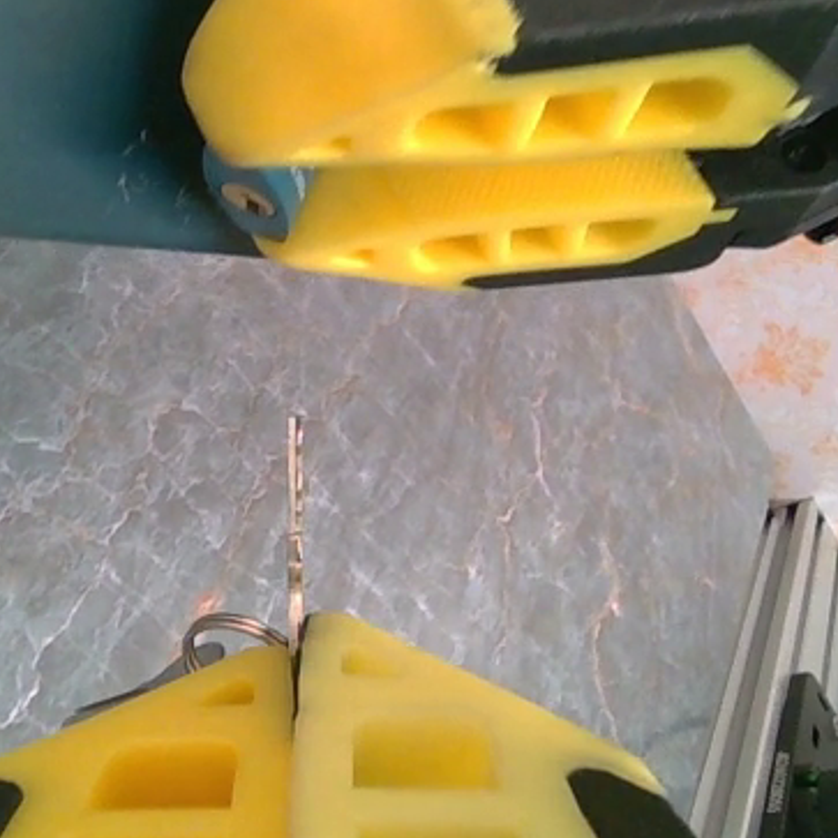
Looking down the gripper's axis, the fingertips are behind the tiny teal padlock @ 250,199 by 48 millimetres.
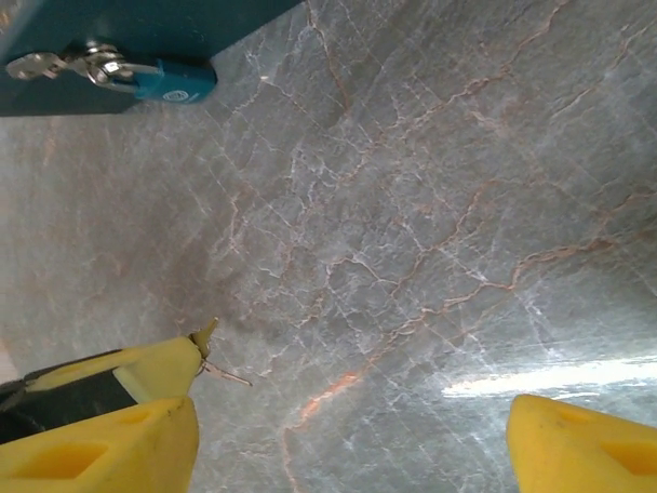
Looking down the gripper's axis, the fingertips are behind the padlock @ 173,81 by 112 millimetres.
